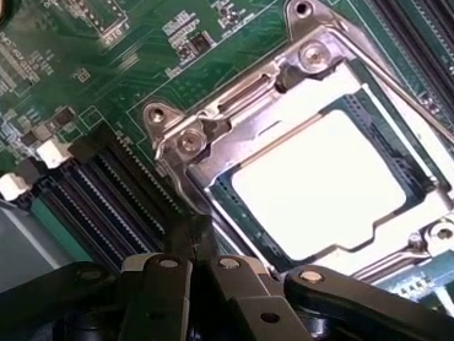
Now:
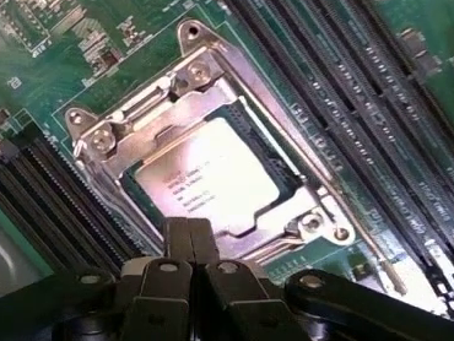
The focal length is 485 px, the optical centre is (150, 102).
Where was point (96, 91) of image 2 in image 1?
[182, 83]
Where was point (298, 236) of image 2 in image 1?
[424, 248]
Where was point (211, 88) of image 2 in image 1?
[330, 75]
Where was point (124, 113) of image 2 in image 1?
[220, 107]
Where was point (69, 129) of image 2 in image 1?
[147, 129]
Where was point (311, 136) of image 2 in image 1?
[443, 130]
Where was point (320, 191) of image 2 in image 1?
[453, 196]
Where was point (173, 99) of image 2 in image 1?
[282, 90]
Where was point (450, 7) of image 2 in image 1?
out of view
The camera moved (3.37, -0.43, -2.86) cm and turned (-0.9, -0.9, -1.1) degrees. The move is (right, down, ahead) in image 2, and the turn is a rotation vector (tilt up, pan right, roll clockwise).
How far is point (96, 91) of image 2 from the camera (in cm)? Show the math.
In image 1: (182, 83)
Lens distortion: small
Corrected for the turn = (182, 83) rotated by (0.9, 0.9, 1.1) degrees = (190, 76)
Parallax in x = 190 - 96 = 94 px
Pixels from centre = 190 - 150 = 40 px
Depth = (focal length · move right - pixels from centre · move ahead) / parallax = (485 · 3.37 - 40 · (-2.86)) / 94 = (1634.45 - (-114.4)) / 94 = 1748.85 / 94 = 18.6 cm
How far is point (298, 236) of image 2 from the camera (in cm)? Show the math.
In image 1: (424, 248)
Lens distortion: small
Corrected for the turn = (424, 248) rotated by (0.9, 0.9, 1.1) degrees = (430, 246)
Parallax in x = 430 - 298 = 132 px
Pixels from centre = 430 - 150 = 280 px
Depth = (focal length · move right - pixels from centre · move ahead) / parallax = (485 · 3.37 - 280 · (-2.86)) / 132 = (1634.45 - (-800.8)) / 132 = 2435.25 / 132 = 18.4 cm
